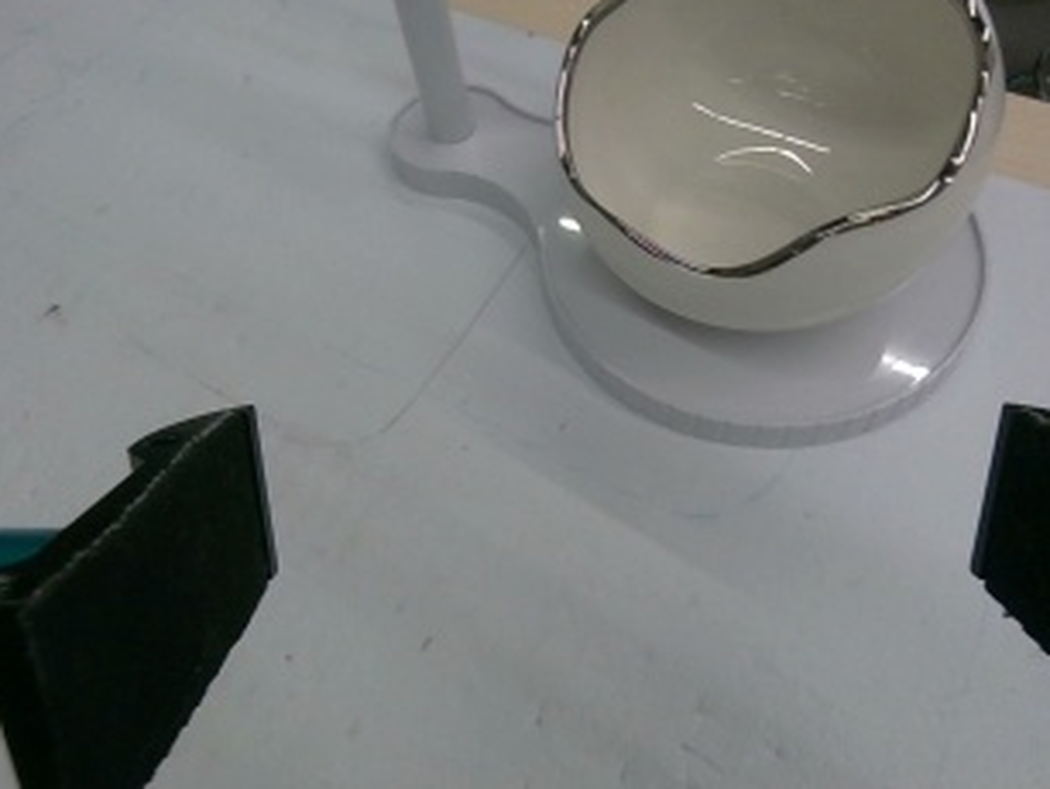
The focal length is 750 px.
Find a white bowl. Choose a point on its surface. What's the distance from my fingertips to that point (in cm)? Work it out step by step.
Where the fingertips would meet: pixel (599, 461), depth ~ 11.2 cm
White bowl: pixel (780, 118), depth ~ 27.8 cm
Ahead = object depth - fingertip depth = 27.8 - 11.2 = 16.6 cm
Right of the fingertips ~ 8.1 cm
Down from the fingertips ~ -11.6 cm
Straight-line distance = sqrt(ahead**2 + right**2 + down**2) = sqrt(16.6**2 + 8.1**2 + (-11.6)**2) = 21.8 cm
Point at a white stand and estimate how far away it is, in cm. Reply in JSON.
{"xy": [787, 389], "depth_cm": 25.5}
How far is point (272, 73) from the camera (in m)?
0.382
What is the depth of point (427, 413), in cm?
27.7
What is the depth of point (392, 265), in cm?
31.2
